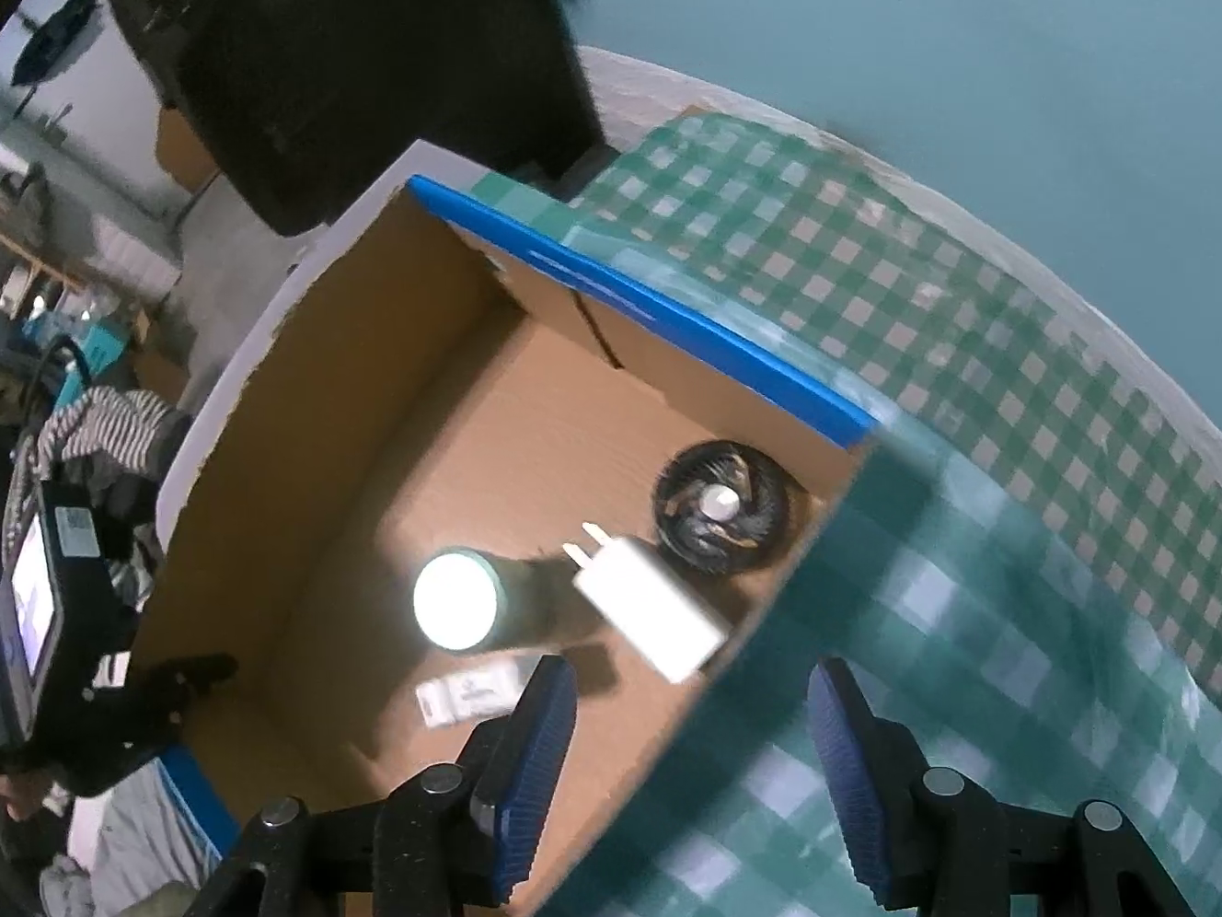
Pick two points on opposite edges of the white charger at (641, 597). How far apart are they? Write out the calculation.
Actual span ≈ 3.3 cm
Endpoints: (613, 627), (671, 567)
Span in the image = sqrt((671 - 613)^2 + (627 - 567)^2) = 83 px
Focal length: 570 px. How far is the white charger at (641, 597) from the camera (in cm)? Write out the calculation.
Depth = focal length * actual span / span in the image = 570 * 3.3 / 83 = 22.7 cm
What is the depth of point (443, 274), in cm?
25.2
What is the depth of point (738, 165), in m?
0.676
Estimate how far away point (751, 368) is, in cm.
17.3
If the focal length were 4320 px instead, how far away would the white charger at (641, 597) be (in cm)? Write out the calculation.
Depth = focal length * actual span / span in the image = 4320 * 3.3 / 83 = 171.8 cm
